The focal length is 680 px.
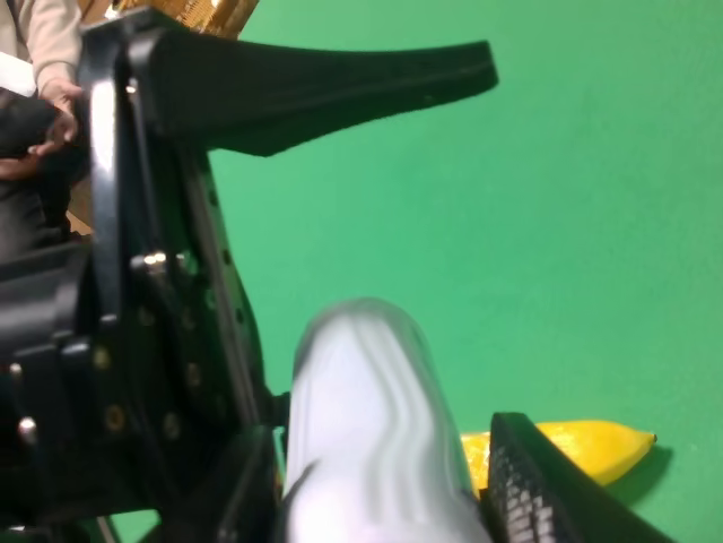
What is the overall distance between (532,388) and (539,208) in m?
0.101

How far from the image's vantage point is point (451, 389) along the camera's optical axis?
1.200 feet

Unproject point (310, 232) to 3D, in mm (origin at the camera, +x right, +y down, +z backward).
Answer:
(-35, -30, -494)

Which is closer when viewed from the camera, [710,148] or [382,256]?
[710,148]

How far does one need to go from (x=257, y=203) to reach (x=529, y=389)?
29.5cm

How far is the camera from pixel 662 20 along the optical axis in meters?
0.372

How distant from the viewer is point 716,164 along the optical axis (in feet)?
1.056

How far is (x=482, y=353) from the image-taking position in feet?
1.189

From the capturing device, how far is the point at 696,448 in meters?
0.279

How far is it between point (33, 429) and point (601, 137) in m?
0.324

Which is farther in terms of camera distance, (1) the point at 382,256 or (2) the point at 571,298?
(1) the point at 382,256

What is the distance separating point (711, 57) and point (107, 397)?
1.113ft

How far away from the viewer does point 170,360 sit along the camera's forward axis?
141mm

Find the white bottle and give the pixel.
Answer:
(367, 420)

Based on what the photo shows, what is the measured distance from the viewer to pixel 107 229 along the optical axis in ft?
0.431

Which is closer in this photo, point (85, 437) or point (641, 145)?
point (85, 437)

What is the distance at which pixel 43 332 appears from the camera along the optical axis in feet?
0.410

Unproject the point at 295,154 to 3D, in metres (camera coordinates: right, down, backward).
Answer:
(-0.051, -0.096, -0.545)
